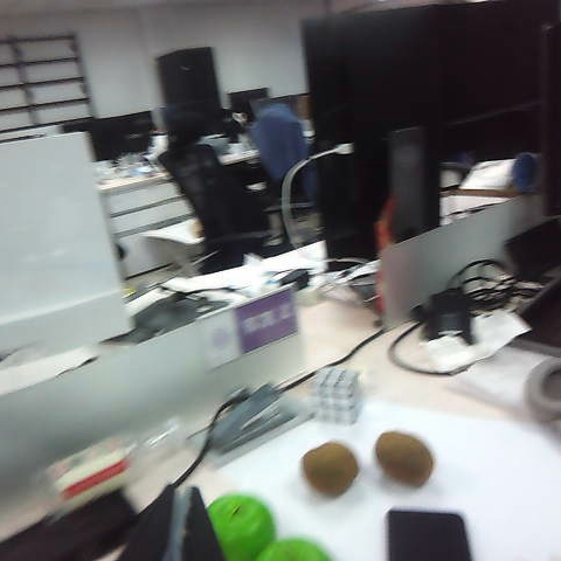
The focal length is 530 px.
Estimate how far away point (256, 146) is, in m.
3.44
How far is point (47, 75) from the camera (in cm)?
529.2
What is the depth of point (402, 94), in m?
1.03
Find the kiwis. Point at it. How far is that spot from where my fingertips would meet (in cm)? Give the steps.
Where the fingertips would meet: at (181, 494), depth ≈ 9.5 cm
Kiwis: at (330, 466), depth ≈ 60.9 cm
Ahead = object depth - fingertip depth = 60.9 - 9.5 = 51.4 cm
Right of the fingertips ≈ 12.0 cm
Down from the fingertips ≈ 17.4 cm
Straight-line distance = √(ahead² + right² + down²) = √(51.4² + 12.0² + 17.4²) = 55.6 cm
